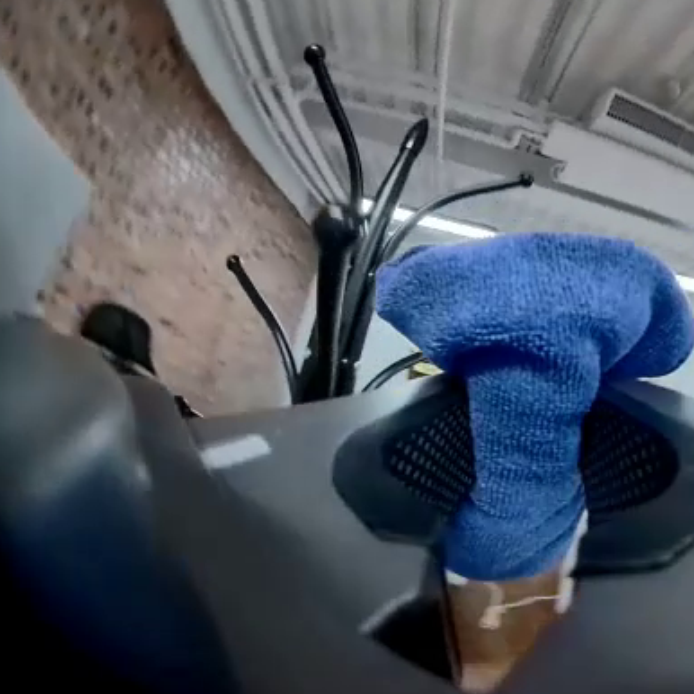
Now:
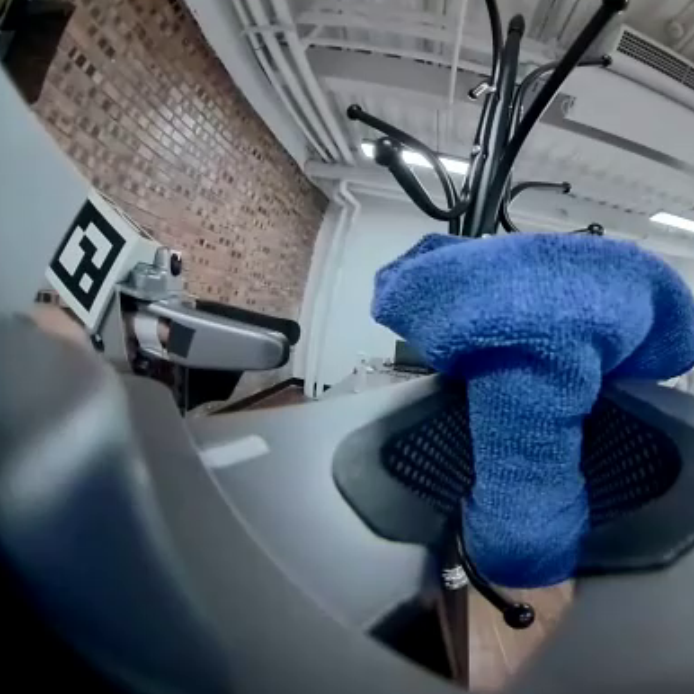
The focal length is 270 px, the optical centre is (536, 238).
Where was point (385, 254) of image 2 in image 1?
hidden
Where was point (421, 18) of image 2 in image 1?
[413, 79]
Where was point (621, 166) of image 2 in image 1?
[621, 224]
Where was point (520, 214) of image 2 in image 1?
hidden
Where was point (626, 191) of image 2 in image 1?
hidden
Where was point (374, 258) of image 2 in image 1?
hidden
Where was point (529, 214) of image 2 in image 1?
hidden
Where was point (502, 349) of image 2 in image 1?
on the gripper
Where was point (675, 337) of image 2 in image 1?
on the gripper
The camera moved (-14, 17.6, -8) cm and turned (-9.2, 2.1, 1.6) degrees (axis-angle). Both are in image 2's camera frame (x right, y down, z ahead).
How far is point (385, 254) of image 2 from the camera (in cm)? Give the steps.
Same point in image 1: hidden, so can't triangulate
Depth by eye ≈ 307.4 cm
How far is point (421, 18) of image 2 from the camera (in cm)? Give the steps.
Same point in image 1: (413, 79)
Lens distortion: too large to triangulate
Depth by eye ≈ 128.9 cm
